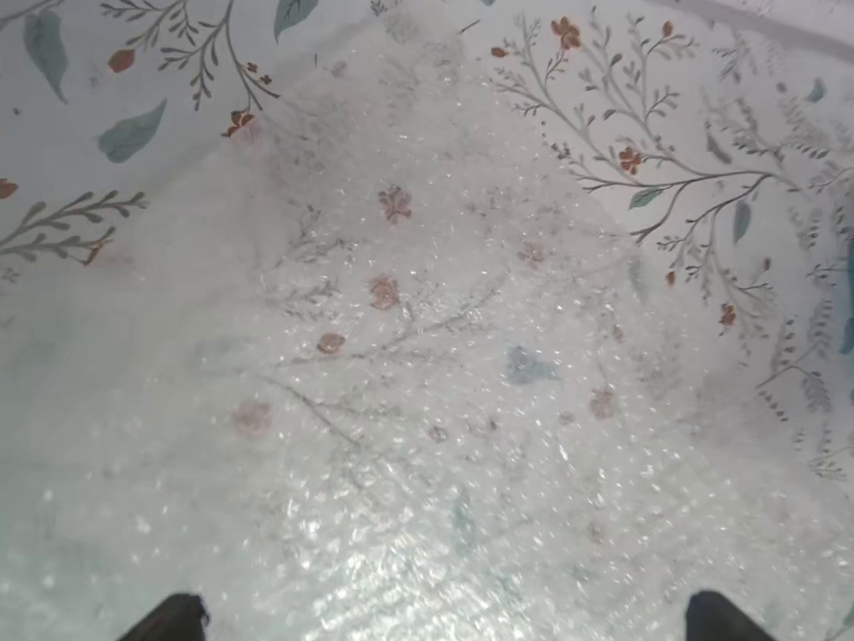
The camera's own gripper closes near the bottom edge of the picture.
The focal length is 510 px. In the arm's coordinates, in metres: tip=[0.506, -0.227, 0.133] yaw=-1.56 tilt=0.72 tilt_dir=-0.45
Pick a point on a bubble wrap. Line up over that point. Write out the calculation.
Bubble wrap: pixel (353, 408)
Going straight down, the gripper lands at: (362, 512)
Offset right in the picture ≈ -0.005 m
Offset up in the picture ≈ 0.039 m
Picture right, in the arm's axes = (cos(yaw), sin(yaw)) = (cos(-1.56), sin(-1.56)) = (0.011, -1.000)
Picture up, in the arm's axes = (-sin(yaw), cos(yaw)) = (1.000, 0.011)
Move = offset right × picture right + offset up × picture up = -0.005 × (0.011, -1.000) + 0.039 × (1.000, 0.011) = (0.039, 0.005) m
Target = tip + move = (0.506, -0.227) + (0.039, 0.005) = (0.545, -0.222) m
Length of the move = √(0.039² + 0.005²) = 0.039 m
Already lined up (within 0.02 m)? 0.039 ≥ 0.02, so no
